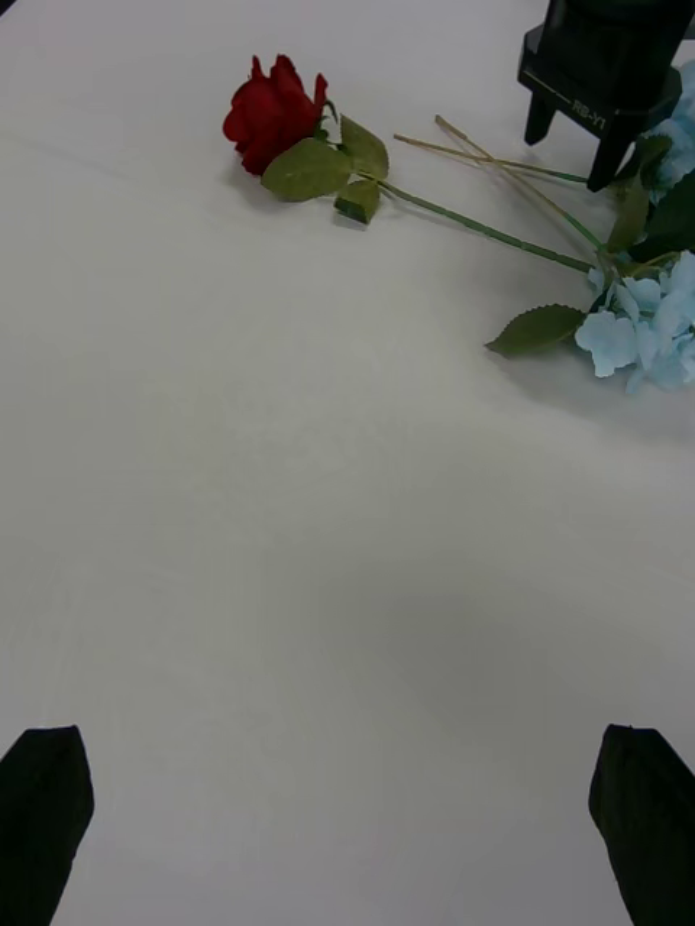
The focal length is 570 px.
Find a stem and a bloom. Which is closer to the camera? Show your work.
Stem: pixel (390, 188), depth ≈ 46.3 cm
Bloom: pixel (261, 120), depth ≈ 41.1 cm
Depths: 41.1 < 46.3
Answer: bloom
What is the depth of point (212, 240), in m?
0.425
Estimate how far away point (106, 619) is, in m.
0.323
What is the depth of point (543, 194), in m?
0.488
